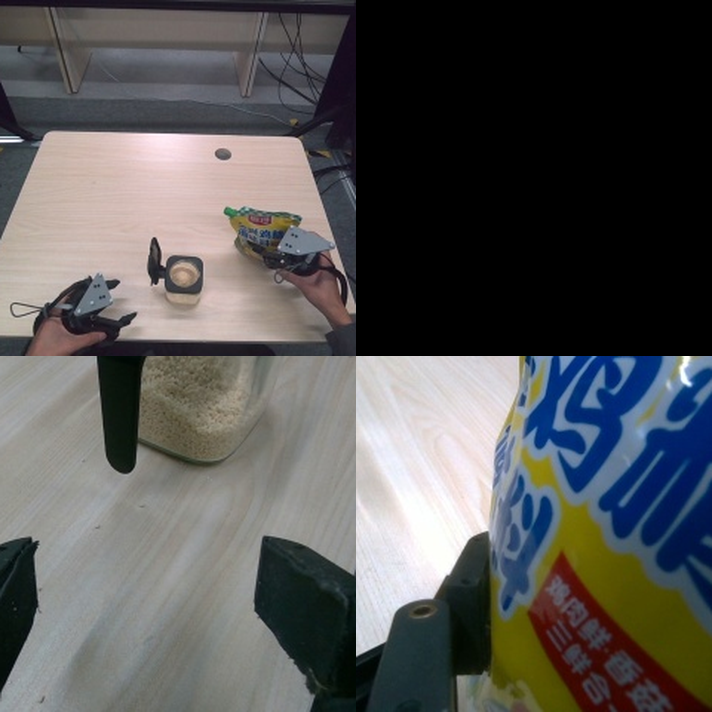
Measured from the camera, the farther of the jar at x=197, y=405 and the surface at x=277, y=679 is the jar at x=197, y=405.
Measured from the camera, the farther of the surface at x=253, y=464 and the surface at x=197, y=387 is the surface at x=253, y=464.
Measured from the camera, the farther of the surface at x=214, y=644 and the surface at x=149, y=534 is the surface at x=149, y=534.
